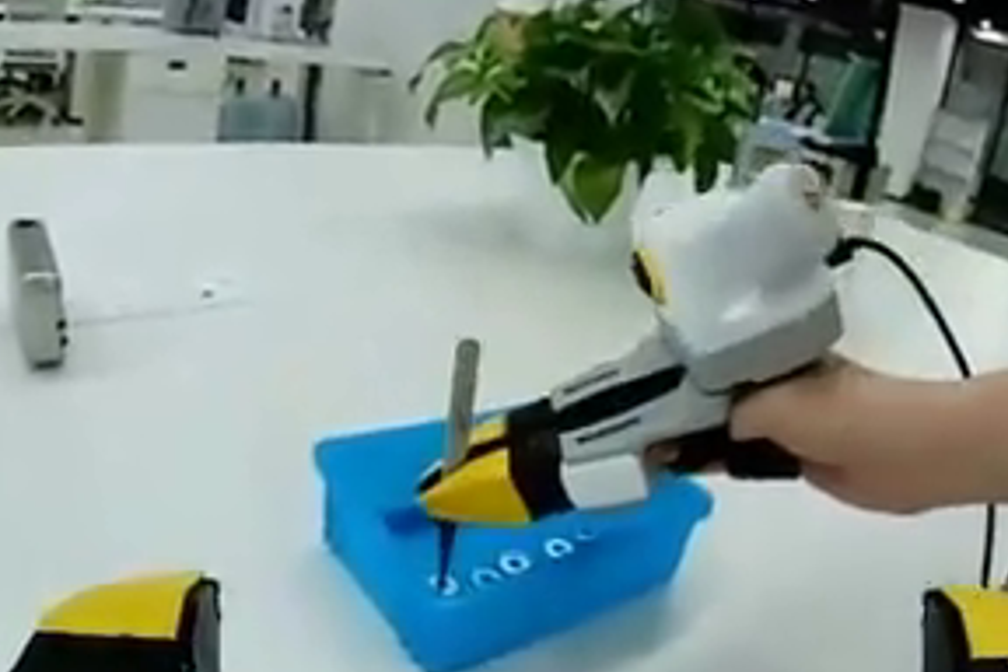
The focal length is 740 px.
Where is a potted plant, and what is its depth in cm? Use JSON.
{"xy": [621, 92], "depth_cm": 74.5}
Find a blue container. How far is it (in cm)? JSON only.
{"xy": [533, 582], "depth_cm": 27.3}
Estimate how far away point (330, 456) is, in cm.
31.9
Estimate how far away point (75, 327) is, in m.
0.446
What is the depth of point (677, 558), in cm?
34.9
